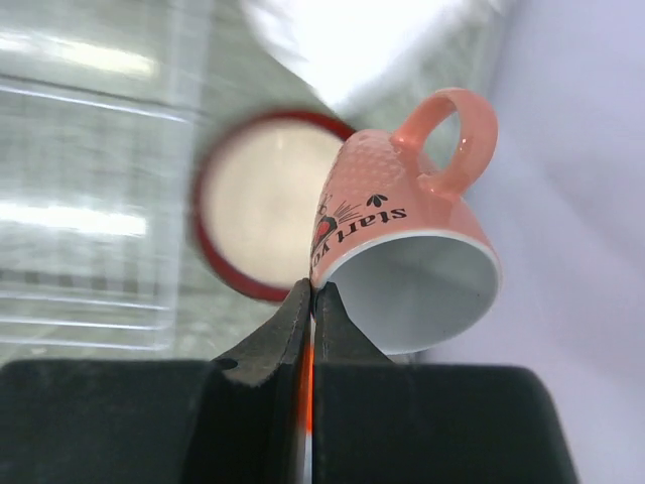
What's the camera depth reading for the surface at (409, 139)?
167 millimetres
depth from camera for the surface at (439, 272)
169 millimetres
Which is nearer in depth, the surface at (375, 294) or the surface at (355, 93)?
the surface at (375, 294)
Is the surface at (248, 272) further away from the camera than the surface at (571, 111)? Yes or no?
yes
please estimate depth for the surface at (301, 464)
81 millimetres
Please estimate how far the surface at (248, 272) lies from the surface at (375, 294).
270 millimetres
